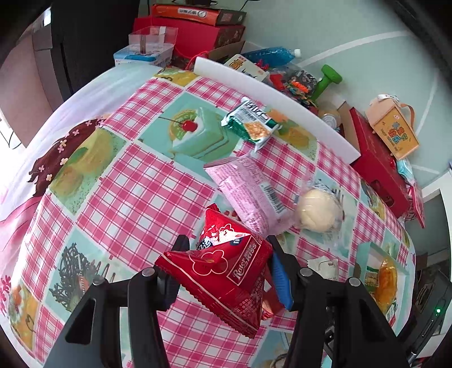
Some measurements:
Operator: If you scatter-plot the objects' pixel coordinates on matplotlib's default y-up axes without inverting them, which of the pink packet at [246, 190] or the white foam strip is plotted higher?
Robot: the pink packet
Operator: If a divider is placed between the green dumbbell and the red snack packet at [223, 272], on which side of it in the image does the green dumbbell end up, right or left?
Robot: right
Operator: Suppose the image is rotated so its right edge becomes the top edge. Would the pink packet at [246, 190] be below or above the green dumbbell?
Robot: below
